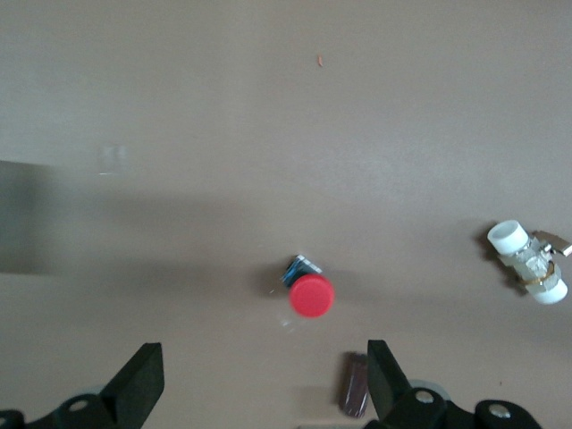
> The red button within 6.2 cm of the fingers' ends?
no
